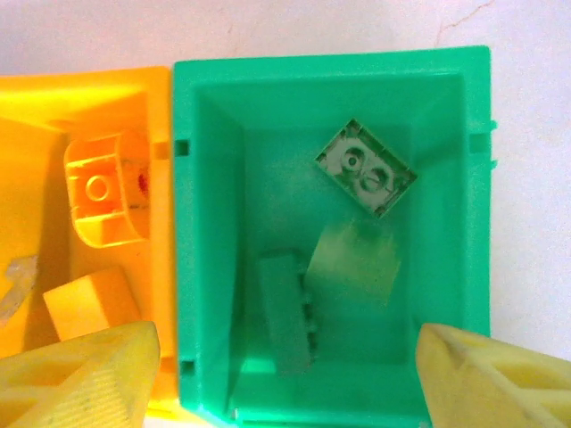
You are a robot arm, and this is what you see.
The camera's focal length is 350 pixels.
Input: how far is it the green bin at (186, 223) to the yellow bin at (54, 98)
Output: 8.5 cm
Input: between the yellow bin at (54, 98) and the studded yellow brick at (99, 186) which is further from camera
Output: the studded yellow brick
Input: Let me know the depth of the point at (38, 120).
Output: 19.0 cm
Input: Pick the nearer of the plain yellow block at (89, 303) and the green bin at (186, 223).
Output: the green bin
